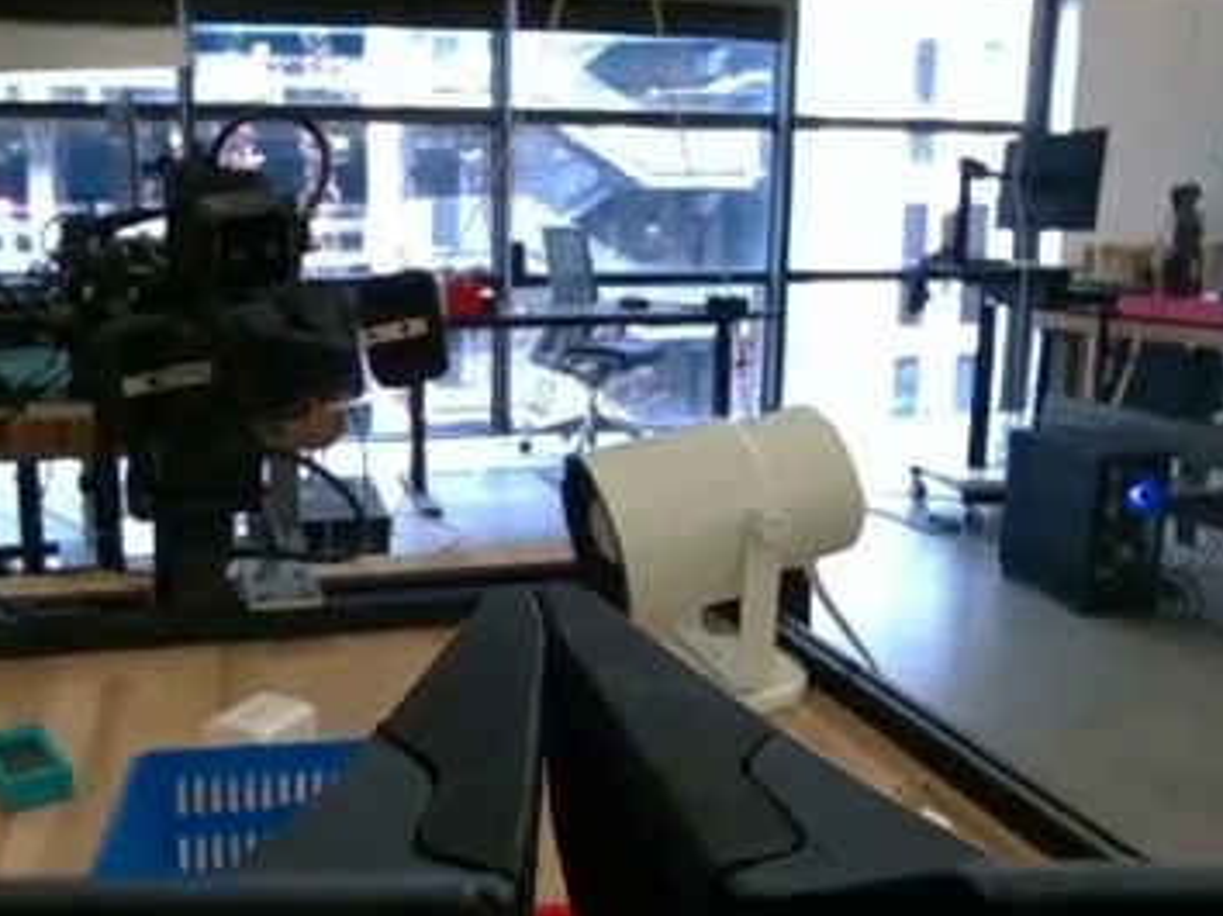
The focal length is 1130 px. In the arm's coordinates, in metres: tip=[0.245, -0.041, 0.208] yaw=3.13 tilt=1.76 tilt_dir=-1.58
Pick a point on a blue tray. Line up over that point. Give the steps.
Blue tray: pixel (209, 800)
Going straight down, the gripper lands: below the picture
Offset right in the picture ≈ -0.120 m
Offset up in the picture ≈ 0.336 m
Picture right, in the arm's axes = (cos(yaw), sin(yaw)) = (cos(3.13), sin(3.13)) = (-1.000, 0.012)
Picture up, in the arm's axes = (-sin(yaw), cos(yaw)) = (-0.012, -1.000)
Move = offset right × picture right + offset up × picture up = -0.120 × (-1.000, 0.012) + 0.336 × (-0.012, -1.000) = (0.116, -0.337) m
Goal = tip + move = (0.245, -0.041) + (0.116, -0.337) = (0.361, -0.378) m
Distance to move = √(0.116² + (-0.337)²) = 0.356 m
Lined up before the move (within 0.02 m)? 0.356 ≥ 0.02, so no
